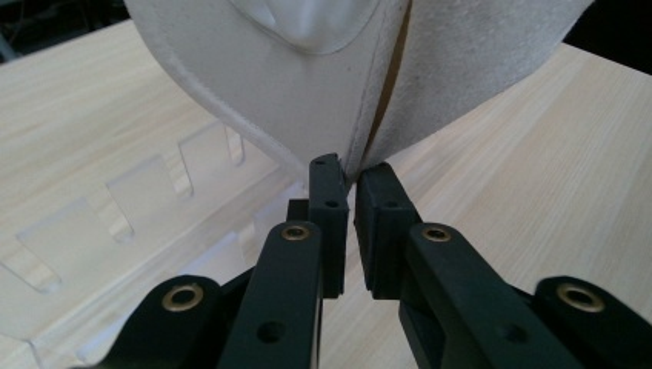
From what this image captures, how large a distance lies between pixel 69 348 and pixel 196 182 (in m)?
0.106

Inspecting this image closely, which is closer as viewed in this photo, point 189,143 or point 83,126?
point 189,143

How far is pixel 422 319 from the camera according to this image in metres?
0.077

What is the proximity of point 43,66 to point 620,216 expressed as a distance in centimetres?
51.0

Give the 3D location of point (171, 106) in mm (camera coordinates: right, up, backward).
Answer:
(-134, 68, -291)

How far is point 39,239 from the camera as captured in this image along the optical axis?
0.145 meters

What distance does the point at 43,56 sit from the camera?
33.3cm

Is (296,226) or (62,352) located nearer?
(296,226)

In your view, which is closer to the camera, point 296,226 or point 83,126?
point 296,226

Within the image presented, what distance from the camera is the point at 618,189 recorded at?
9.76 inches

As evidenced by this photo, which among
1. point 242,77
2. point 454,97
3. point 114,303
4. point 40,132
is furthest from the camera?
point 40,132

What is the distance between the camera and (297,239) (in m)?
0.074

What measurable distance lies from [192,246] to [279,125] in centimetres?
10.2

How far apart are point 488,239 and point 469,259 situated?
0.173 m

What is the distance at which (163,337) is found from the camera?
52 mm

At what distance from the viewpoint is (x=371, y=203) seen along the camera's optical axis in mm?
88

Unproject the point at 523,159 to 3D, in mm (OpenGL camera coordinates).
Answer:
(160, 20, -265)

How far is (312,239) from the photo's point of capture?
74 millimetres

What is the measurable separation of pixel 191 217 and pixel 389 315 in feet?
0.453

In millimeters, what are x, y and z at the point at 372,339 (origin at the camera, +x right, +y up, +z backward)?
(26, -84, -179)

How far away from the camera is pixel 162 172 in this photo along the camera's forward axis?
0.577 ft

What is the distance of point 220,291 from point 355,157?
62mm

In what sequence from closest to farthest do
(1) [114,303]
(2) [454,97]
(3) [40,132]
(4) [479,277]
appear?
(4) [479,277] < (2) [454,97] < (1) [114,303] < (3) [40,132]
